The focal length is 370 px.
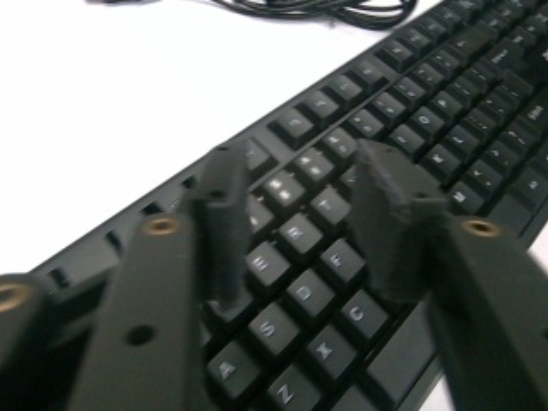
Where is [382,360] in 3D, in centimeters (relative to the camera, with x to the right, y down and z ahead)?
(3.8, 5.4, 13.0)

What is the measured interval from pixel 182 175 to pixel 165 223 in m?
0.08

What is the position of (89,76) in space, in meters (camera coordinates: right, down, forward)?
(-0.099, -0.070, 0.199)

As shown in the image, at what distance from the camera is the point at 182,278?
6.4 centimetres

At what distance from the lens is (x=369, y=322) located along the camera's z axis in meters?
0.14

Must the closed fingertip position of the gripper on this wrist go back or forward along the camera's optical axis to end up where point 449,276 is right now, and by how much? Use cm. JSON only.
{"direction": "back", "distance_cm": 3.4}

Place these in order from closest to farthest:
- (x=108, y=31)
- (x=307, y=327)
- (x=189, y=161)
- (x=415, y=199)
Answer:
(x=415, y=199)
(x=307, y=327)
(x=189, y=161)
(x=108, y=31)

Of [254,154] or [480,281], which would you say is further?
[254,154]

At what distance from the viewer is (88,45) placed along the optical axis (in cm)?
21.1

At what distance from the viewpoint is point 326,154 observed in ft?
0.56

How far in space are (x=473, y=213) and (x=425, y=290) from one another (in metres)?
0.09

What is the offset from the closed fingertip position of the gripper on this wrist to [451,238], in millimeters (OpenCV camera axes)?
(31, 11, -32)

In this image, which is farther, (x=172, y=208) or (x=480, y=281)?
(x=172, y=208)

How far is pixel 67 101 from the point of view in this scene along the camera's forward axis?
18.9 centimetres

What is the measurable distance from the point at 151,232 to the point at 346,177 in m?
0.10

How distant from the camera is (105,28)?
0.22 m

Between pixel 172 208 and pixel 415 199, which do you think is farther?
pixel 172 208

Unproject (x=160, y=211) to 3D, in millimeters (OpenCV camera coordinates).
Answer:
(-45, 2, 146)

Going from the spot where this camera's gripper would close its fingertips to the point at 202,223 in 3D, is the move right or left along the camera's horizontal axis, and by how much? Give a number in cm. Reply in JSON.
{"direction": "left", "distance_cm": 2.1}

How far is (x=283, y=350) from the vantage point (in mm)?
126

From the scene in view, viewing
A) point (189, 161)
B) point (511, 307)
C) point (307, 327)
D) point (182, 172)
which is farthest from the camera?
point (189, 161)

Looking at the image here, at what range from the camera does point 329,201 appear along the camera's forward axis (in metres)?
0.16

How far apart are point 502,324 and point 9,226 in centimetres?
17.4

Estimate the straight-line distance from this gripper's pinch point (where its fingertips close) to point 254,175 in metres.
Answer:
0.05

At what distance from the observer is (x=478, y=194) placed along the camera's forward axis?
0.17 meters

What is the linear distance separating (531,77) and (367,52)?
0.10 metres

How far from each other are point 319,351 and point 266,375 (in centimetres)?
2.0
